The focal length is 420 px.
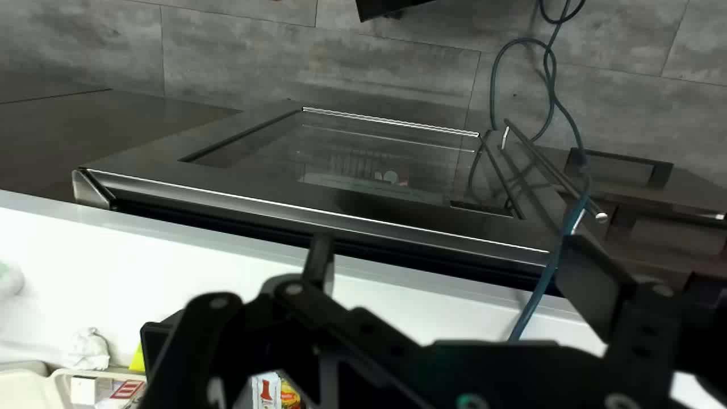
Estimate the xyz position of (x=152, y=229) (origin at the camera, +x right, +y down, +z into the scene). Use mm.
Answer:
(-228, 24, 445)

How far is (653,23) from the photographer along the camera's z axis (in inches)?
41.28

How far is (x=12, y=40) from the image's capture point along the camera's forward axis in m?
1.32

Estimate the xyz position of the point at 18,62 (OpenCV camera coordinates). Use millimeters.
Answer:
(-1121, -465, 1346)

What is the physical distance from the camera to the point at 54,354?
0.51 m

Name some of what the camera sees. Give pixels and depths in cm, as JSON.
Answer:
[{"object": "dim floor", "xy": [228, 51], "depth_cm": 122.9}]

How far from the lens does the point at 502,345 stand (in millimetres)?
97

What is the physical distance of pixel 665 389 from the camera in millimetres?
73

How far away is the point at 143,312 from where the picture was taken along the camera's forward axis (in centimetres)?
46.9

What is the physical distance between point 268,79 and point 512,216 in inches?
37.29

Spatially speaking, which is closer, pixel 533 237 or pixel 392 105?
pixel 533 237

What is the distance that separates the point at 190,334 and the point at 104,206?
18.52 inches

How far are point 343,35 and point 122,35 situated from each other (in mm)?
681

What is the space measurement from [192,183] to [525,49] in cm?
97.5

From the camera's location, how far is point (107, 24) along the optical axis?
1.26 m

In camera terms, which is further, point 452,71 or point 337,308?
point 452,71

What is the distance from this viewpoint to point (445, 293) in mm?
407
